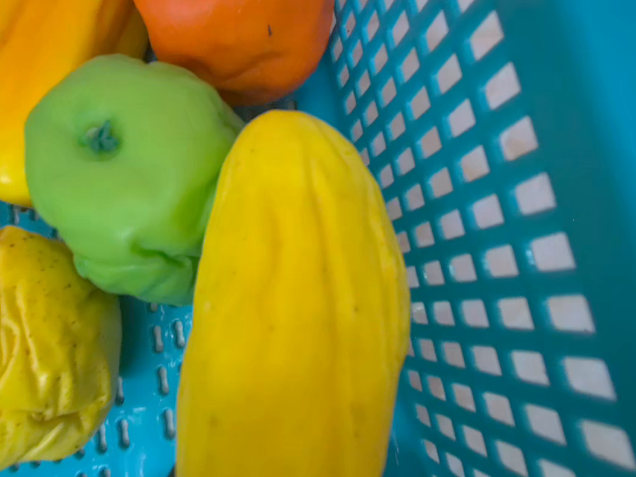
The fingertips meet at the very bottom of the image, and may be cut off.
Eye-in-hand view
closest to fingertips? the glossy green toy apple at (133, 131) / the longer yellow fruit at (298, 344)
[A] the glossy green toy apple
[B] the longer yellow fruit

[B] the longer yellow fruit

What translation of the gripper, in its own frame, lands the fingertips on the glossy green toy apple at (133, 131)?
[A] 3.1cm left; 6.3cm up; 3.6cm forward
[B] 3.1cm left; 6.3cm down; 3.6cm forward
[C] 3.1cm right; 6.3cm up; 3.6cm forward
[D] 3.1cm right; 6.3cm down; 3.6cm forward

[A] 3.1cm left; 6.3cm up; 3.6cm forward

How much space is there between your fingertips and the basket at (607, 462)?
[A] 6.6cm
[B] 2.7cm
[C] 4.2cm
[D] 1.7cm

[A] 6.6cm

